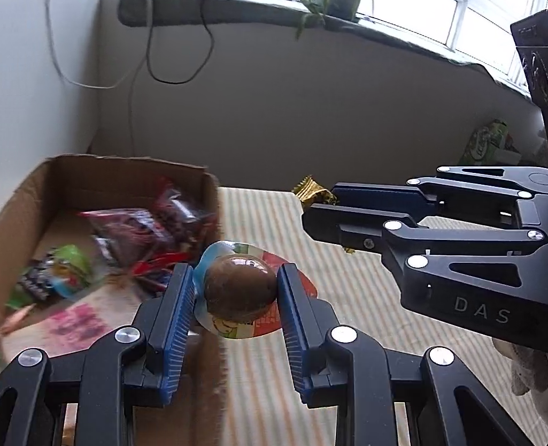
Where along the depth axis is point x=342, y=139, counting from the camera? 81.5 cm.
Camera distance of point x=484, y=315? 8.5 cm.
How far does point x=493, y=23 lie from the point of view of this shot? 140.2 cm.
Find the distance between point x=240, y=35 and the camera. 60.2 cm.
Tell me the distance from the viewpoint to point x=191, y=13. 55.1 cm.
